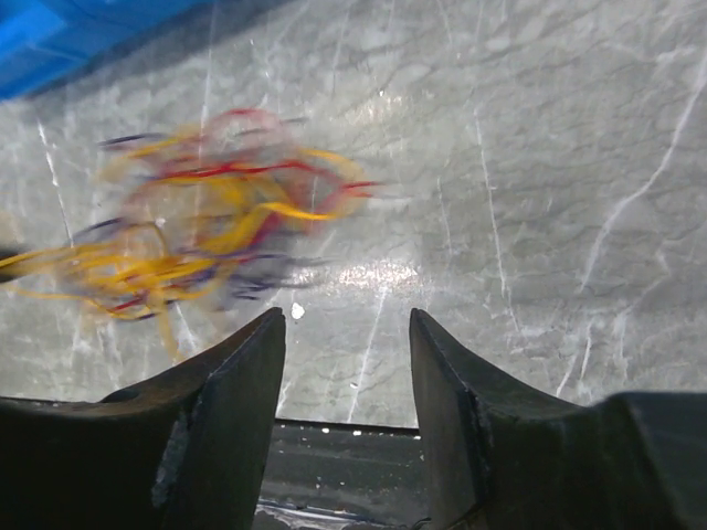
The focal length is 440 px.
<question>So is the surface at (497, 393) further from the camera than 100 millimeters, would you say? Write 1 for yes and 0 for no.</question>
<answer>0</answer>
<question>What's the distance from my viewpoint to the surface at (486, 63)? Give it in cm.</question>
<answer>approximately 19.2 centimeters</answer>
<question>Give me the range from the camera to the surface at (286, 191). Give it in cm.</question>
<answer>approximately 24.0 centimeters</answer>
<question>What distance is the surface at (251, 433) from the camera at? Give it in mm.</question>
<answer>approximately 106 millimeters</answer>
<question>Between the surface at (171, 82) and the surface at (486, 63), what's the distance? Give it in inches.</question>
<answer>approximately 6.9 inches</answer>
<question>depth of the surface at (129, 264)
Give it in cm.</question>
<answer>approximately 29.2 centimeters</answer>
